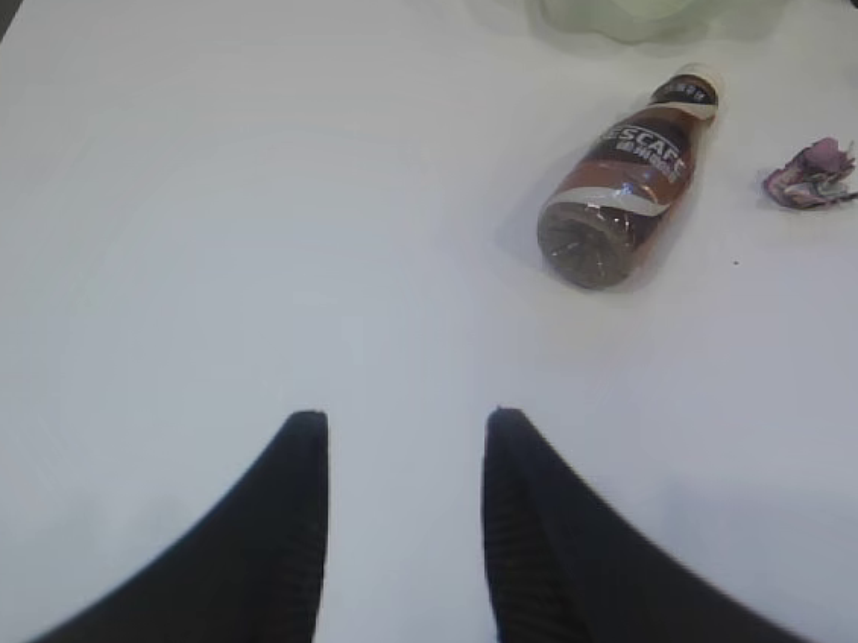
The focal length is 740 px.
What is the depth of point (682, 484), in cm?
34.2
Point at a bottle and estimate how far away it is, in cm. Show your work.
Location: (608, 212)
Edge pixels: (596, 141), (678, 204)
Size in pixels = sqrt((678 - 596)^2 + (204 - 141)^2) = 103 px
Actual size ≈ 5.4 cm
Distance = focal length * actual size / size in pixels = 740 * 5.4 / 103 = 38.8 cm
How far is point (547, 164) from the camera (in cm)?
46.6
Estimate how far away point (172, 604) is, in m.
0.069
